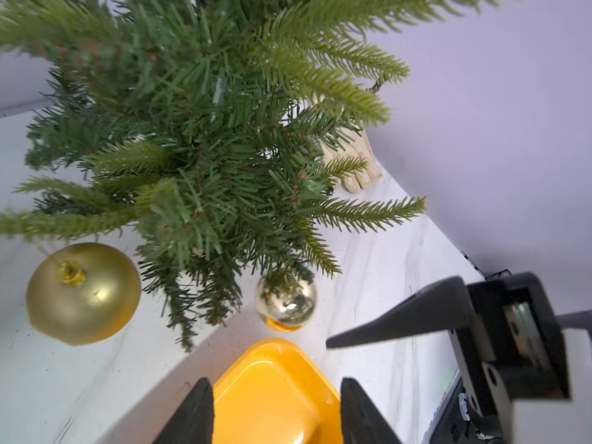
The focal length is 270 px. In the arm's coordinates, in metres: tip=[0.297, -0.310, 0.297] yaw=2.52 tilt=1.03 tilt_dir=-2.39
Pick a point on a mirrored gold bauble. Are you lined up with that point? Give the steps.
Mirrored gold bauble: at (83, 290)
Spot straight below the gripper: (209, 403)
Offset right in the picture ≈ -0.091 m
Offset up in the picture ≈ 0.048 m
Picture right, in the arm's axes = (cos(yaw), sin(yaw)) = (cos(2.52), sin(2.52)) = (-0.813, 0.582)
Picture up, in the arm's axes = (-sin(yaw), cos(yaw)) = (-0.582, -0.813)
Move = offset right * picture right + offset up * picture up = -0.091 * (-0.813, 0.582) + 0.048 * (-0.582, -0.813) = (0.046, -0.092) m
New position = tip + move = (0.297, -0.310) + (0.046, -0.092) = (0.343, -0.402) m
Length of the move = sqrt(0.046^2 + (-0.092)^2) = 0.103 m
Lined up (within 0.02 m)? 0.103 >= 0.02, so no
